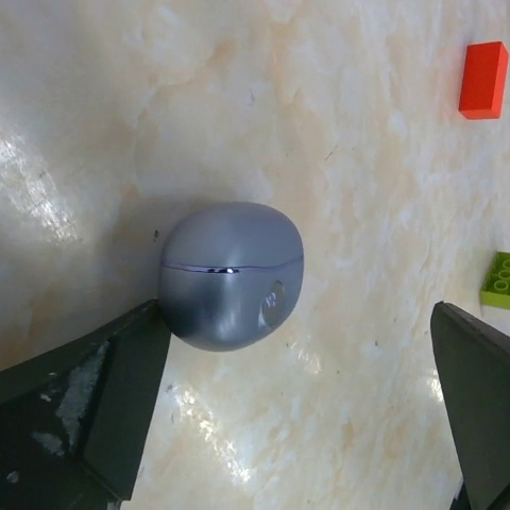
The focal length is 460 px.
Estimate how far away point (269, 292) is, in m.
0.14
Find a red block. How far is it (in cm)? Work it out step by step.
Pixel: (483, 80)
Endpoints: (479, 119), (489, 42)
Apparent size = sqrt((489 - 479)**2 + (119 - 42)**2) = 78 px
Actual size ~ 5.6 cm
Depth = focal length * actual size / apparent size = 460 * 5.6 / 78 = 33.0 cm
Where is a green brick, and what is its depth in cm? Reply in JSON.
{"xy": [509, 281], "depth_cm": 46.3}
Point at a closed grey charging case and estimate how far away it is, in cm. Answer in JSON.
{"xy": [231, 274], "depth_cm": 13.1}
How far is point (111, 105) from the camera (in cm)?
13.1
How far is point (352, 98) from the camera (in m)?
0.23
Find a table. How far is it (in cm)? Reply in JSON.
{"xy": [50, 128], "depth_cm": 11.9}
